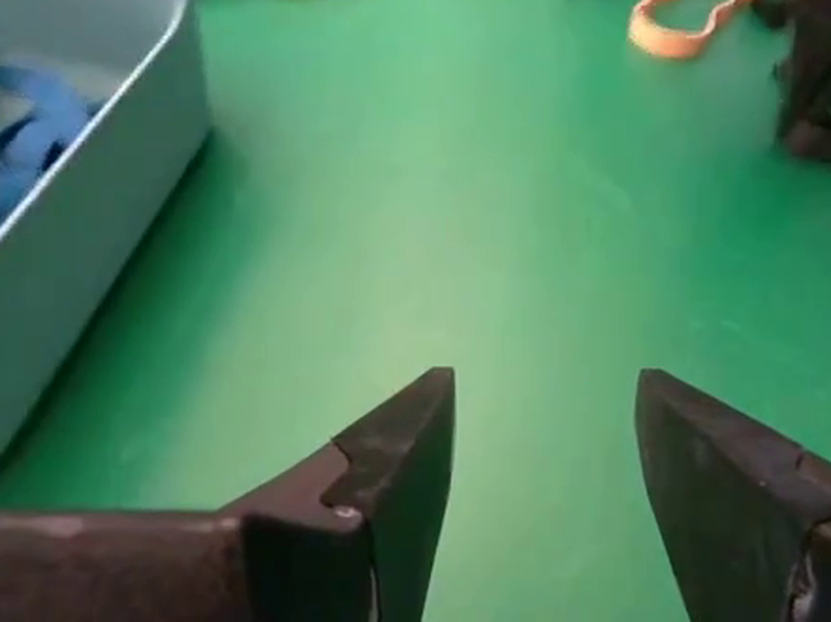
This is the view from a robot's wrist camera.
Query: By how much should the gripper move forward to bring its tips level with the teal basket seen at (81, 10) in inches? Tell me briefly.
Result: About 9 inches.
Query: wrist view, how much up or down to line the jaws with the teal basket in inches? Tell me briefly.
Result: That's 3 inches up, gripper frame.
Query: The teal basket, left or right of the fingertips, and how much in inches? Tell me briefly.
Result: About 8 inches left, I think.
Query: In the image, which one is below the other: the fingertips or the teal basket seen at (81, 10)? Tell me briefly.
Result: The fingertips appear below the teal basket seen at (81, 10) in the image.
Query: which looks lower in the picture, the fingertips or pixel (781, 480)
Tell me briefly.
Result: In the picture, pixel (781, 480) appears lower than the fingertips.
